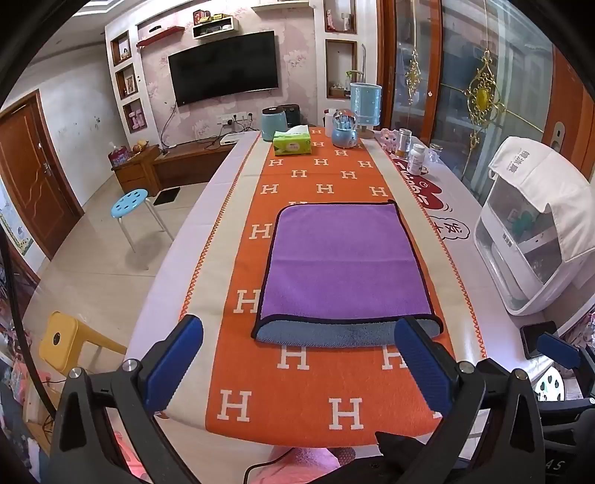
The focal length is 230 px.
Operator: Guess how far the spot at pixel column 403, row 295 is from the lens. (Unit: inches) A rough figure will do. Answer in JSON.
Robot: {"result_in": 14}
Operator: Guess how far the spot at pixel column 180, row 262 is from the lens. (Unit: inches) A rough figure will do. Answer in JSON.
Robot: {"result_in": 17}
Operator: Guess how far the spot at pixel column 309, row 130 is from the lens. (Unit: inches) A rough figure will do. Answer in JSON.
Robot: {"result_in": 38}
Operator: Guess how far the spot at pixel column 225, row 429 is from the lens. (Unit: inches) A rough figure will do. Answer in JSON.
Robot: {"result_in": 9}
Operator: Guess how far the spot at pixel column 235, row 430 is from the lens. (Unit: inches) A rough figure will do. Answer in JSON.
Robot: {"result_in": 9}
